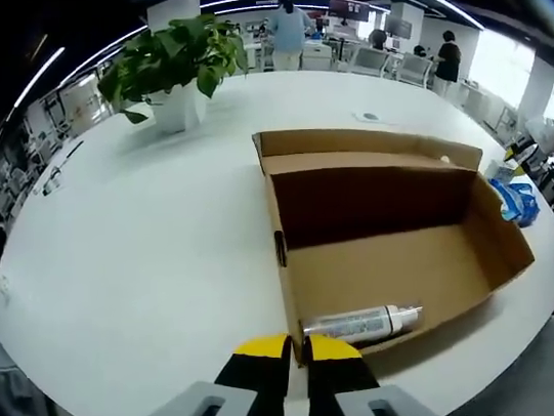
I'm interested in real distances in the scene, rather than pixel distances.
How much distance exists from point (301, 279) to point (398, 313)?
0.344 ft

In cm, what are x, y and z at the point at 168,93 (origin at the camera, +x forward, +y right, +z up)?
(38.8, -24.4, 25.9)

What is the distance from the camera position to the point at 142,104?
29.64 inches

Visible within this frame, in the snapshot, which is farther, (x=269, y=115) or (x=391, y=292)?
(x=269, y=115)

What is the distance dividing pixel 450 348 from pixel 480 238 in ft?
0.549

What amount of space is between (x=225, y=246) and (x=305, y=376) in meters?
0.169

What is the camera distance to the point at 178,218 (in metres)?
0.288

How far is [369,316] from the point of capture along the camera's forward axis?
0.155 m

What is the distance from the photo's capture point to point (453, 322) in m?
0.158

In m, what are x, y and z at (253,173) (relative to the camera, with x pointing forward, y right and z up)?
(0.340, -0.038, 0.055)

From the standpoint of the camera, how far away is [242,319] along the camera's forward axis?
192 millimetres

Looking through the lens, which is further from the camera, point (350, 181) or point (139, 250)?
point (139, 250)

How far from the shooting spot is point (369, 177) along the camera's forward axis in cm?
20.5

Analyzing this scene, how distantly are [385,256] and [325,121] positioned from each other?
35.2cm

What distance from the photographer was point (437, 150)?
0.288 m

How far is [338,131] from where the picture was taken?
329 mm

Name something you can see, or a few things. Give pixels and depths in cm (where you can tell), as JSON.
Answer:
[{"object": "blue packs", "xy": [519, 202]}, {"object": "potted plant", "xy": [171, 60]}, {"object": "silver spray can", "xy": [363, 325], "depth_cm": 15.0}, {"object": "white table", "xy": [145, 235], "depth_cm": 27.3}, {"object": "brown cardboard shoe box", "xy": [391, 265], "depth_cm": 21.5}]
